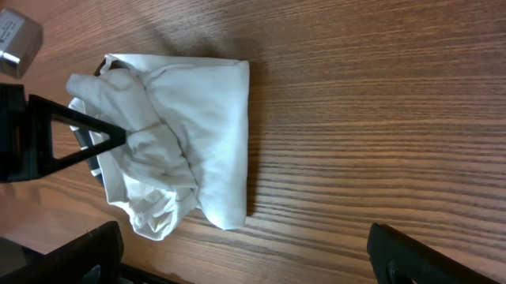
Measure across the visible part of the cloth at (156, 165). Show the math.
Actual span ≈ 19.0 cm
Endpoints: (155, 240), (158, 56)
Span in the image = √((158 − 155)² + (240 − 56)²) = 184 px
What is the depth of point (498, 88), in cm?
16.3
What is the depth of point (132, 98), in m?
0.227
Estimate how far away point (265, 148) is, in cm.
25.3
